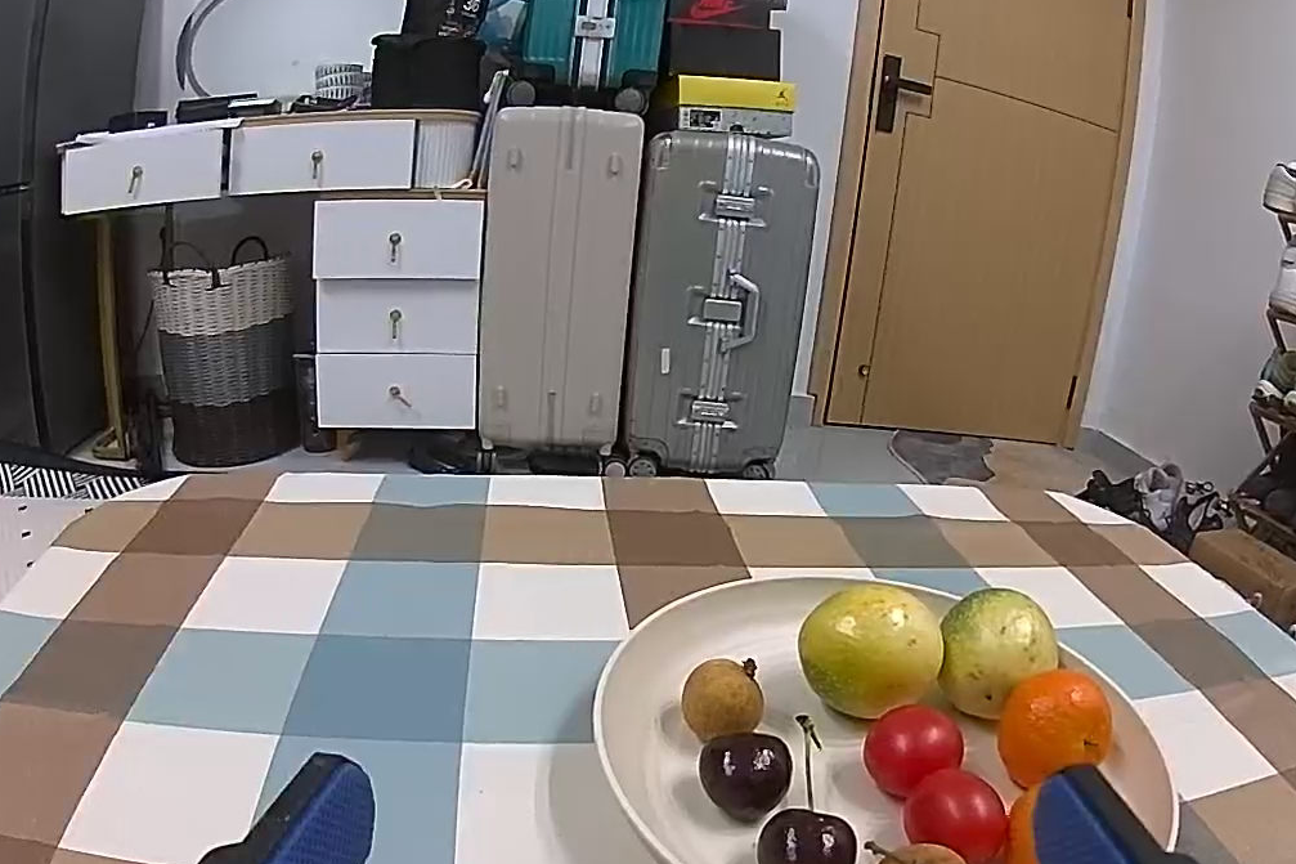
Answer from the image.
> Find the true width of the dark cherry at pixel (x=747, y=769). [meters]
Around 0.031 m
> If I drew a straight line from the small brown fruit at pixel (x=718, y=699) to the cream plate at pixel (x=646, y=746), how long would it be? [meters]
Around 0.032 m
